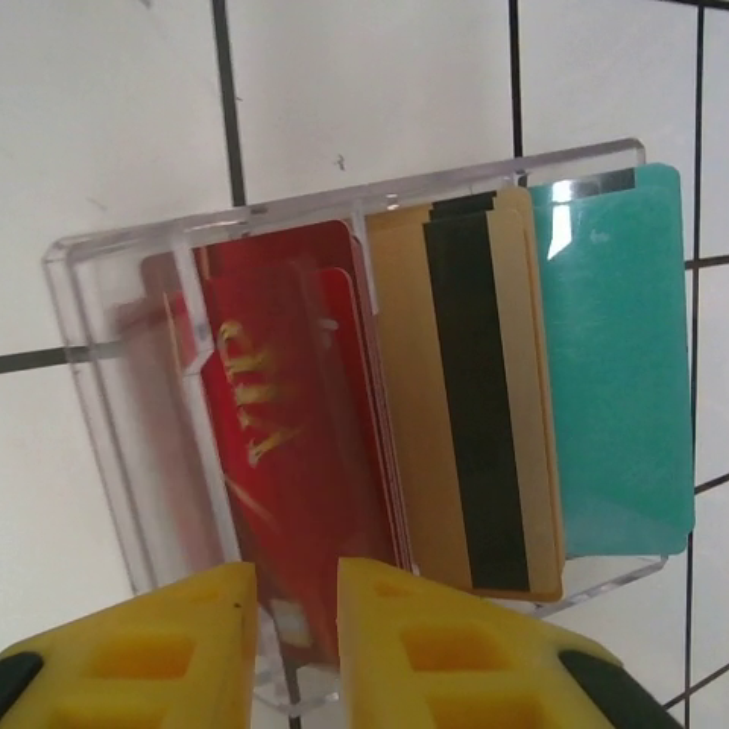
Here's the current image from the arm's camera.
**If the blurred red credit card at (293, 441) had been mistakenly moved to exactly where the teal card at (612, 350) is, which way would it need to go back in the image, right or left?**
left

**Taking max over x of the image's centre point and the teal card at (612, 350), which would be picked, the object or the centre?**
the object

